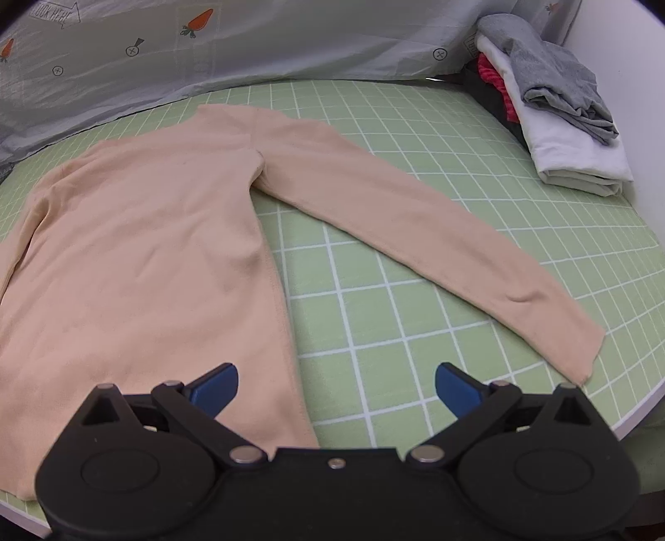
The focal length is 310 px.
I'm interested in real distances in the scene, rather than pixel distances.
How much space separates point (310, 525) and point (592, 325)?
1.035 feet

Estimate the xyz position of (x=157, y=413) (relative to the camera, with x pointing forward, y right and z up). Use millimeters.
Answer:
(74, -53, -36)

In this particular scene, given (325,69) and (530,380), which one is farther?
(325,69)

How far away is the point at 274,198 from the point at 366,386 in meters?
0.20

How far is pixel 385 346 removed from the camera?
0.713 feet

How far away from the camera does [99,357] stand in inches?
7.14

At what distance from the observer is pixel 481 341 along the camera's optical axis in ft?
0.73

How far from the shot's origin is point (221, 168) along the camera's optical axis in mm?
319

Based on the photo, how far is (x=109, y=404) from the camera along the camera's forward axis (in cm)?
6.7

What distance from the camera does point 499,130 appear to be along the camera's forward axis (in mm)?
441

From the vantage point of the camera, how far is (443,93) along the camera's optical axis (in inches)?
20.17

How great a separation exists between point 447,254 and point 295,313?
5.61 inches

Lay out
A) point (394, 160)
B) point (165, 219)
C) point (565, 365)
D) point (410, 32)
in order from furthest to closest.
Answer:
point (410, 32)
point (394, 160)
point (165, 219)
point (565, 365)

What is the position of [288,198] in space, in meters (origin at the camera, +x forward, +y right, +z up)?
(0.289, -0.049, 0.088)

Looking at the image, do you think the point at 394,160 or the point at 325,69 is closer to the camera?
the point at 394,160

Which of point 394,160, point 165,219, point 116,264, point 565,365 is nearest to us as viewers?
point 565,365

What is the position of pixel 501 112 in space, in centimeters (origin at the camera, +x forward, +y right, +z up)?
(43.4, 29.2, 31.9)

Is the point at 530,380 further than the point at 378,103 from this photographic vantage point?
No

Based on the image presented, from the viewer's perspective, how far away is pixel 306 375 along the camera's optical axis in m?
0.20

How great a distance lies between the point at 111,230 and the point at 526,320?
406 mm

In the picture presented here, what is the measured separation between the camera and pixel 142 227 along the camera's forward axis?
26.0 cm

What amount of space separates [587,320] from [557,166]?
0.735 feet

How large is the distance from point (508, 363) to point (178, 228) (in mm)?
311
